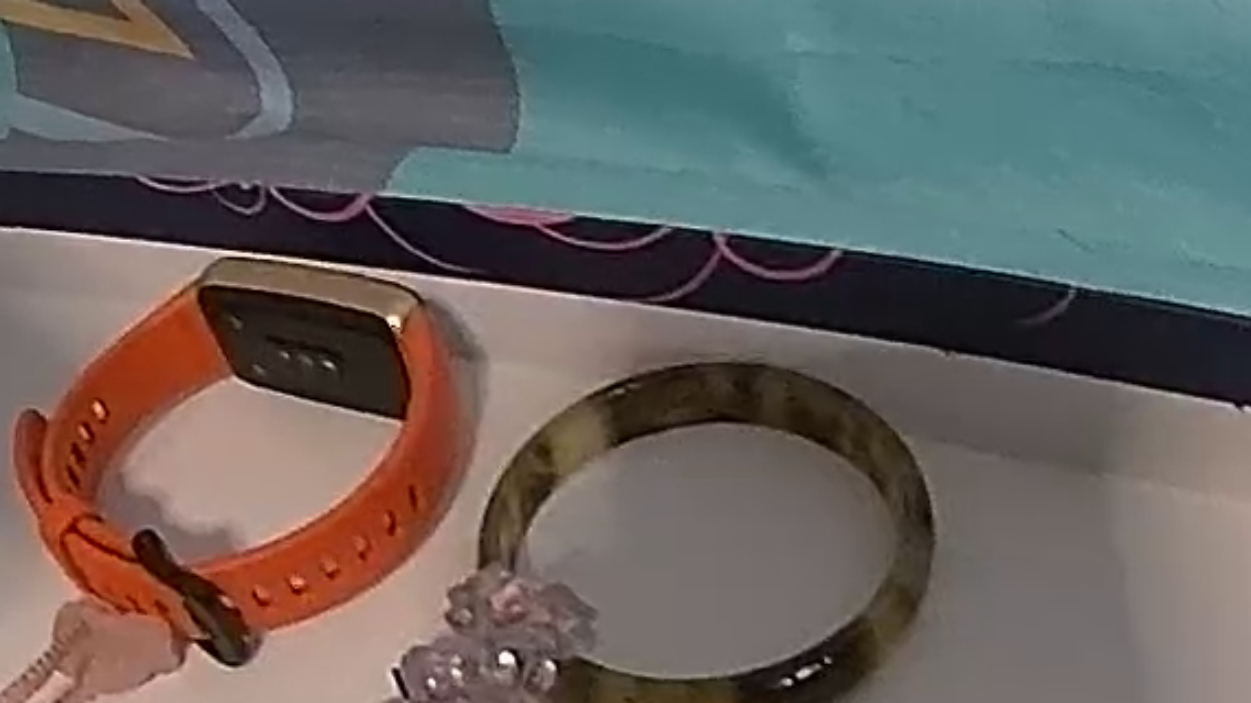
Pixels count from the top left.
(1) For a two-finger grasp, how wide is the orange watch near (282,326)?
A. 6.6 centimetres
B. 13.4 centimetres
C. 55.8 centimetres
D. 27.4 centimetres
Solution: A
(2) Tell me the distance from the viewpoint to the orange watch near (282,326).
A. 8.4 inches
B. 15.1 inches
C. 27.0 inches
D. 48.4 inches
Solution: A
